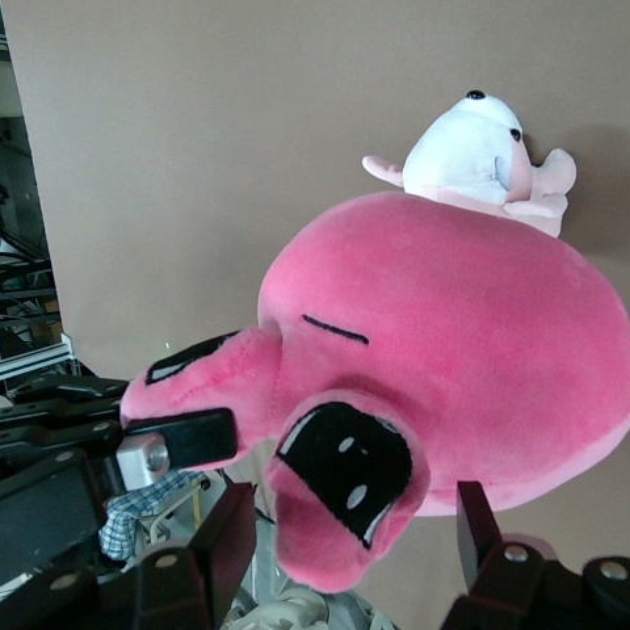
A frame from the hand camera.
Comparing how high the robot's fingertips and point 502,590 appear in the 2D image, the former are higher.
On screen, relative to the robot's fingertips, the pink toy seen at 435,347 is higher.
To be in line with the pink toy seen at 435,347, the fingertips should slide 25 millimetres right.
